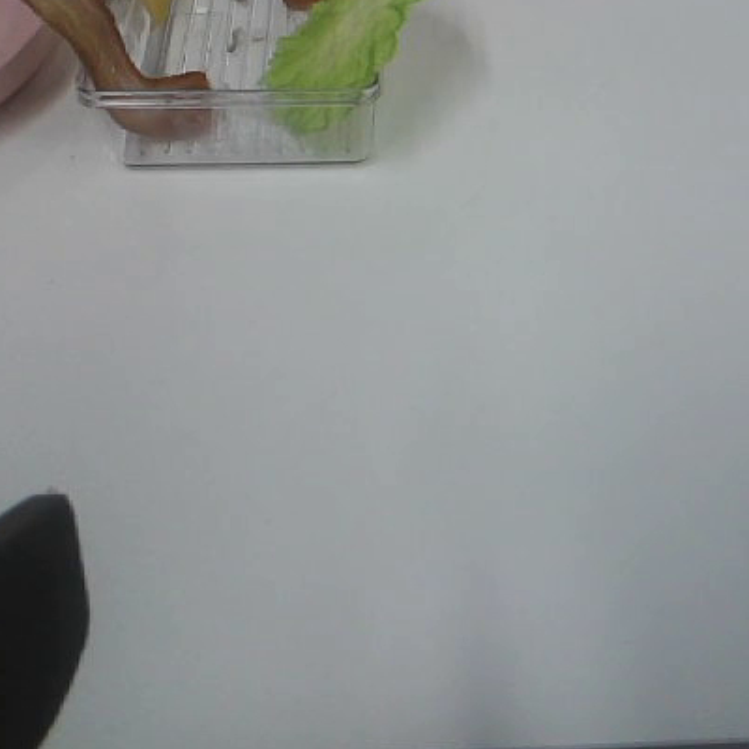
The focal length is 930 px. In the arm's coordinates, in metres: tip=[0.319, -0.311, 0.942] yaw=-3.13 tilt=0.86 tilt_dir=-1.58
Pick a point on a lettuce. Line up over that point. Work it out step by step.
Lettuce: pixel (358, 8)
Where the gripper would land: (397, 709)
Gap right in the image ≈ -0.020 m
Gap up in the image ≈ 0.300 m
Image right, in the arm's axes = (cos(yaw), sin(yaw)) = (cos(-3.13), sin(-3.13)) = (-1.000, -0.012)
Image up, in the arm's axes = (-sin(yaw), cos(yaw)) = (0.012, -1.000)
Move = gap right × image right + gap up × image up = -0.020 × (-1.000, -0.012) + 0.300 × (0.012, -1.000) = (0.024, -0.300) m
Target = tip + move = (0.319, -0.311) + (0.024, -0.300) = (0.343, -0.611) m
Distance to move = √(0.024² + (-0.300)²) = 0.301 m
Lined up before the move (within 0.02 m)? 0.301 ≥ 0.02, so no
